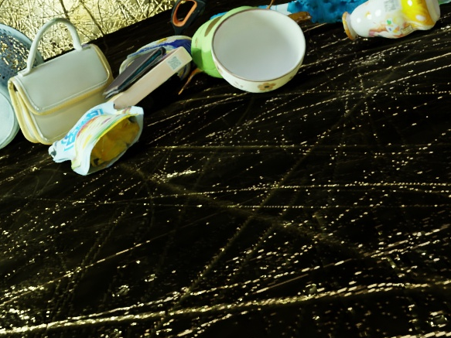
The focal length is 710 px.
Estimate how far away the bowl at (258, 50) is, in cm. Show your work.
Opposite edges: (211, 47), (306, 47)
Real size across the line of sight ≈ 11.8 cm
Size in the image = 306 - 211 = 95 px
Depth = focal length * real size / size in the image = 710 * 11.8 / 95 = 88.2 cm
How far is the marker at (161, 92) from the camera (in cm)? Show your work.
Opposite edges: (144, 111), (183, 80)
Real size across the line of sight ≈ 7.8 cm
Size in the image = sqrt((183 - 144)^2 + (111 - 80)^2) = 50 px
Depth = focal length * real size / size in the image = 710 * 7.8 / 50 = 110.8 cm
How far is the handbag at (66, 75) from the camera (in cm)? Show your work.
Opposite edges: (18, 122), (101, 50)
Real size across the line of sight ≈ 17.4 cm
Size in the image = sqrt((101 - 18)^2 + (122 - 50)^2) = 110 px
Depth = focal length * real size / size in the image = 710 * 17.4 / 110 = 112.3 cm
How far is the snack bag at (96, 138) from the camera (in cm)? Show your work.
Opposite edges: (74, 171), (141, 107)
Real size across the line of sight ≈ 11.9 cm
Size in the image = sqrt((141 - 74)^2 + (171 - 107)^2) = 93 px
Depth = focal length * real size / size in the image = 710 * 11.9 / 93 = 90.8 cm
